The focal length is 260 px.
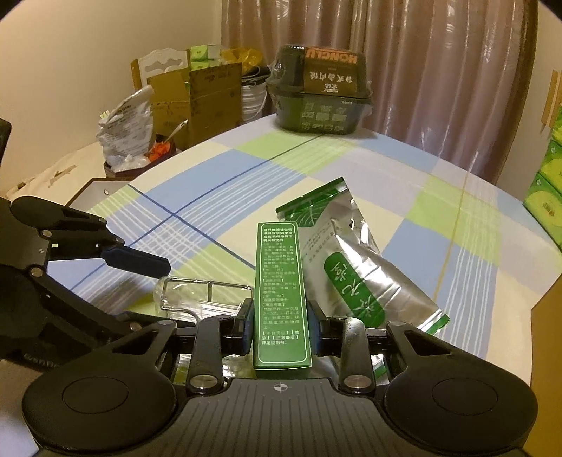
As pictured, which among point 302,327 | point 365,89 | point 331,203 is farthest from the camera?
point 365,89

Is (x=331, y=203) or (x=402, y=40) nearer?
(x=331, y=203)

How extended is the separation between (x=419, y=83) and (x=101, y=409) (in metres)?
1.49

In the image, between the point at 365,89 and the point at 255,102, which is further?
the point at 255,102

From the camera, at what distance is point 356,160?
1.369 ft

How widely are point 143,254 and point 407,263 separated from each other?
0.821 feet

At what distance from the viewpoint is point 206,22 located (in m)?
1.30

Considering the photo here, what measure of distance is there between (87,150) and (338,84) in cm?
138.9

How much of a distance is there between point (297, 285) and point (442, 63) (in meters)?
1.38

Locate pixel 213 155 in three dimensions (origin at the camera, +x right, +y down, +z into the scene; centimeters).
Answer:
(-10.9, -14.4, 40.6)

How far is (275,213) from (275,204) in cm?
1.9

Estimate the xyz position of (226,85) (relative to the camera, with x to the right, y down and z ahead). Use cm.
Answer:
(-25.2, -74.0, 106.1)

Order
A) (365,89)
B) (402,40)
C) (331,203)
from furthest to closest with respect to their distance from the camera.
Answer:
(402,40)
(365,89)
(331,203)

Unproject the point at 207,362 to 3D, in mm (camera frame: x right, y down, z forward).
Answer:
(-20, 33, 66)

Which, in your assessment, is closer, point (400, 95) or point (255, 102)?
point (400, 95)

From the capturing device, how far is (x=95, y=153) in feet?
3.53

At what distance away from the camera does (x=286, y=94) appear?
16.71 inches

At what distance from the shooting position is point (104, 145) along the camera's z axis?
82.8 centimetres

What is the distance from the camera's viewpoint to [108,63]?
1002mm

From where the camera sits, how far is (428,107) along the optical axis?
1054mm

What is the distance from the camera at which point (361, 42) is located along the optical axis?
0.98m

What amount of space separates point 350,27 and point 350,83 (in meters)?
0.99

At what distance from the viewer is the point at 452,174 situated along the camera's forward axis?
0.42m
